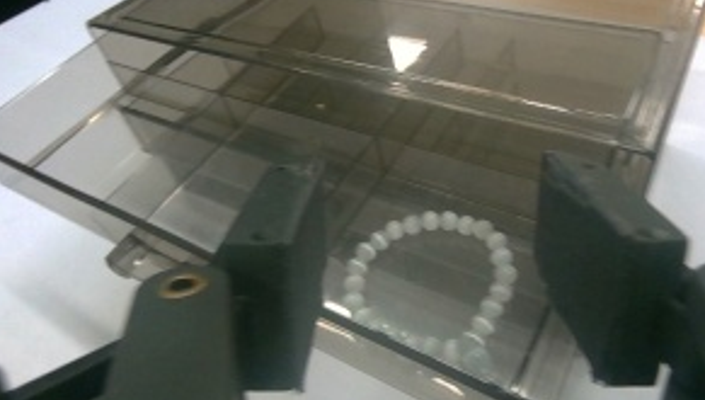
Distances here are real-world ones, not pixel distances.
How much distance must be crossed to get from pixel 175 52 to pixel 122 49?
3.1 cm

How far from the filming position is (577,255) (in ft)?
0.288

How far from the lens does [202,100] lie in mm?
232

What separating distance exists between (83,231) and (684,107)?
1.123 ft

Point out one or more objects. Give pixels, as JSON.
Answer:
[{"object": "white beaded bracelet", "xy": [427, 275]}]

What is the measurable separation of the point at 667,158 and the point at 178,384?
273 mm

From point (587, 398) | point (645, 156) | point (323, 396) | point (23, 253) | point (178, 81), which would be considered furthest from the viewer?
point (23, 253)

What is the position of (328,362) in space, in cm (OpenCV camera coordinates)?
(-1.0, 6.7, 21.9)

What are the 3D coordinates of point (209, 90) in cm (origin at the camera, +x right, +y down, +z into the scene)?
(-6.0, -4.6, 22.8)

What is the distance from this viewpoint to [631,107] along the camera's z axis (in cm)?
13.9

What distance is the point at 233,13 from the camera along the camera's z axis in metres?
0.254

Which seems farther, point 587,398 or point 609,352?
point 587,398

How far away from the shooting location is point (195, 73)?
0.742 feet

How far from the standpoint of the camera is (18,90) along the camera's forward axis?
0.429m

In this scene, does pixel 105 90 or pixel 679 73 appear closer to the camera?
pixel 679 73

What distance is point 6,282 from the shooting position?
0.286 m

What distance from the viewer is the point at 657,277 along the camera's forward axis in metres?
0.074

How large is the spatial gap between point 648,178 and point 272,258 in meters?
0.104
